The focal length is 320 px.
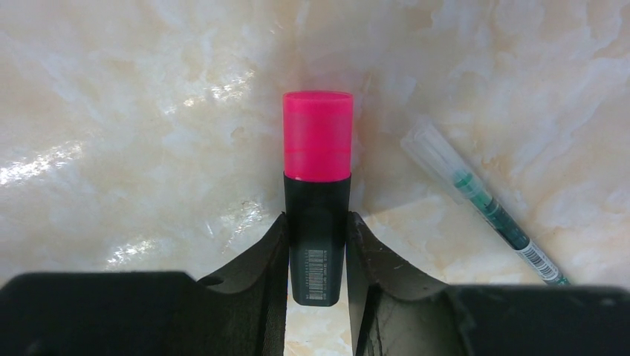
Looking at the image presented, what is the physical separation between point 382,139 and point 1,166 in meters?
0.162

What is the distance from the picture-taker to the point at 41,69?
0.119 metres

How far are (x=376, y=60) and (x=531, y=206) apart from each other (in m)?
0.106

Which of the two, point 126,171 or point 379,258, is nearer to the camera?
point 379,258

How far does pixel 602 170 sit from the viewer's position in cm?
14.8

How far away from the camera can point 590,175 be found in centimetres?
14.9

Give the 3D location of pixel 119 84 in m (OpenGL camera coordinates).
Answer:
(-0.078, 0.036, -0.123)

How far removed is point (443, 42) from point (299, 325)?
0.162 m

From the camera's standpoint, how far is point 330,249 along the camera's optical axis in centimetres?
13.9

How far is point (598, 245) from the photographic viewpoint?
6.60 inches

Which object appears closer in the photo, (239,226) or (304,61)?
(304,61)

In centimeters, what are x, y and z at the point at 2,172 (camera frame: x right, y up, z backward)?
(-13.7, 0.2, -13.7)

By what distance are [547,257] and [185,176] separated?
0.597 feet

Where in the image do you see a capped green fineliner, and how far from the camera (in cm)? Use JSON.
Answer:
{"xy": [483, 204], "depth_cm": 14.4}

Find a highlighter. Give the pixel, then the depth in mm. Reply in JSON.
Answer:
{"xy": [318, 245], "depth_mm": 138}

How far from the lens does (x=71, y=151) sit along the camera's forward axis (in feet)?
0.439

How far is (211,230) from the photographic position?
0.154m

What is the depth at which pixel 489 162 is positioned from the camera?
0.471ft

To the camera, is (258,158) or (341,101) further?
(258,158)
